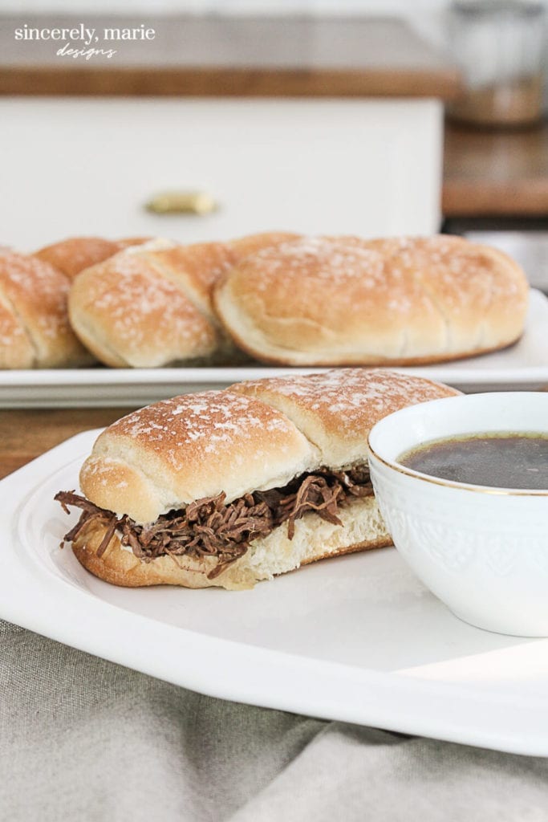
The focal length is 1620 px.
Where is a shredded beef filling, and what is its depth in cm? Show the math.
Location: (225, 519)
Edges: (65, 539), (371, 492)
Span in pixels = √((371 - 65)² + (539 - 492)²) = 310 px
Physical span ≈ 11.4 cm
Distance = focal length × physical span / span in pixels = 1620 × 11.4 / 310 = 59.6 cm
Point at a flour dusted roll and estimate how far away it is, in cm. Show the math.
Location: (237, 481)
Edges: (66, 537), (453, 392)
Span in pixels = √((453 - 66)² + (537 - 392)²) = 413 px
Physical span ≈ 15.4 cm
Distance = focal length × physical span / span in pixels = 1620 × 15.4 / 413 = 60.4 cm
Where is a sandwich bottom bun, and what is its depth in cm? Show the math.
Location: (245, 567)
Edges: (84, 567), (387, 535)
Span in pixels = √((387 - 84)² + (567 - 535)²) = 305 px
Physical span ≈ 11.3 cm
Distance = focal length × physical span / span in pixels = 1620 × 11.3 / 305 = 60.0 cm
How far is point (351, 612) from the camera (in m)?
0.57
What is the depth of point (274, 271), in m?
0.79
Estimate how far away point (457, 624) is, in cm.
55.9
